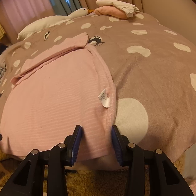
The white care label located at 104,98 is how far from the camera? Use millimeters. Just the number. 129
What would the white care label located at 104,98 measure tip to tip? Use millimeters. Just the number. 23
